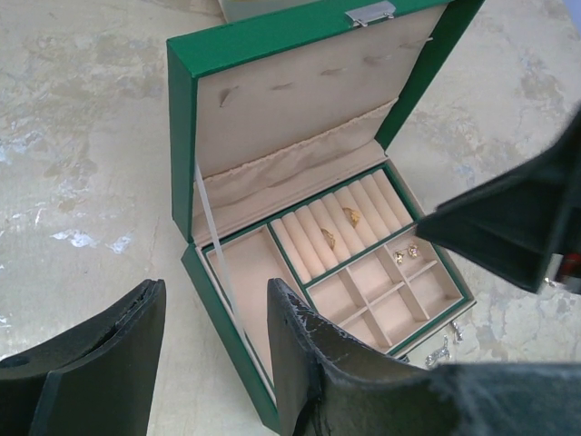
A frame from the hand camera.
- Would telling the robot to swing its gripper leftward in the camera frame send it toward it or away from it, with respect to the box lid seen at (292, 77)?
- Away from it.
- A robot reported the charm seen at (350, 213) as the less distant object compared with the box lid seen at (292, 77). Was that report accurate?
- No.
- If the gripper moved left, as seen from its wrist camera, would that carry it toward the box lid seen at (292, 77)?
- No.
